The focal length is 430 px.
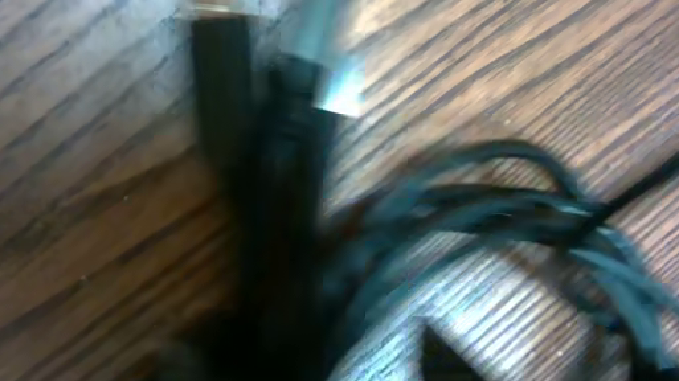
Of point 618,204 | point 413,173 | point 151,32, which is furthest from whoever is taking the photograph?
point 618,204

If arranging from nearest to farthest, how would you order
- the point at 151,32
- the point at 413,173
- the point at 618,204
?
the point at 151,32 < the point at 413,173 < the point at 618,204

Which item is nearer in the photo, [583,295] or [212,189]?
[212,189]

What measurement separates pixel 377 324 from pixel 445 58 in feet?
0.23

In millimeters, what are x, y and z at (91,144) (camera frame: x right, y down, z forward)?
(-51, -9, 87)

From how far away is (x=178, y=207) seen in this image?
9.3 cm

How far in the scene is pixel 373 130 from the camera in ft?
0.34

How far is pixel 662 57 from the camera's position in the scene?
125 mm

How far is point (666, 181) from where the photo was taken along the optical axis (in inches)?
5.23

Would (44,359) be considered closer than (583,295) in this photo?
Yes

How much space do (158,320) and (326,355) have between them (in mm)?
40

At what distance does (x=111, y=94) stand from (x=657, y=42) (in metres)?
0.14

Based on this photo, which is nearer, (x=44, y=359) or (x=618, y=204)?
(x=44, y=359)

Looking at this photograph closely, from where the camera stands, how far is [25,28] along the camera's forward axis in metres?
0.08

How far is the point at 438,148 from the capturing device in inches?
4.30

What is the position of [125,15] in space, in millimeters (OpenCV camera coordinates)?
(-44, -36, 85)

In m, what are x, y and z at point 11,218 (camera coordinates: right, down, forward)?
(-0.067, 0.006, 0.085)

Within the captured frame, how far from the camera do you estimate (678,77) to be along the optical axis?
0.13 meters

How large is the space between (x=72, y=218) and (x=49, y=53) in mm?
34

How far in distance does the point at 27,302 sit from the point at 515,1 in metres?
0.13

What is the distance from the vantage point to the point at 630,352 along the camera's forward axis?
138mm

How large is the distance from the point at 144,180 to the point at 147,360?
0.136 ft

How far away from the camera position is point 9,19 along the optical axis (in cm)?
7.9
